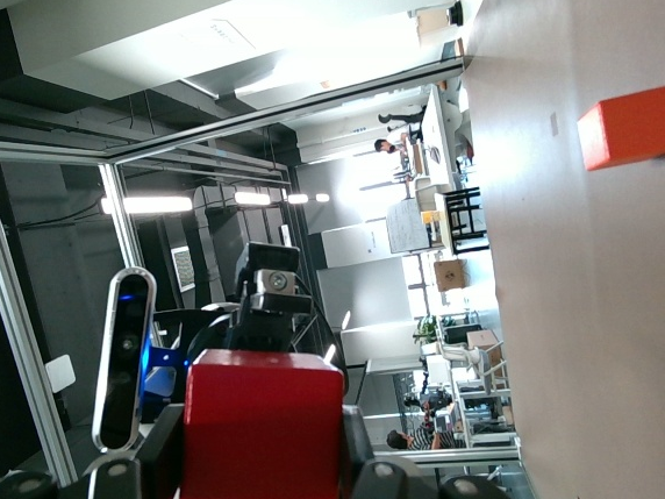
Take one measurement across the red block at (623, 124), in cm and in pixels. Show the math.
True size ≈ 5.2 cm
Opposite edges: (618, 96), (631, 161)
Apparent size = √((631 - 618)² + (161 - 96)²) = 66 px
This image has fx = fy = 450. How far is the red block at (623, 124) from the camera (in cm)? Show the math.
Distance from the camera = focal length · true size / apparent size = 450 · 5.2 / 66 = 35.5 cm
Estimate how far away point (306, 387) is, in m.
0.152
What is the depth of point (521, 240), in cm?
90.8
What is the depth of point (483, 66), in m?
0.996
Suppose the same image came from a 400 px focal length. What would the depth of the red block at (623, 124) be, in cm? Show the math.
Distance from the camera = focal length · true size / apparent size = 400 · 5.2 / 66 = 31.5 cm
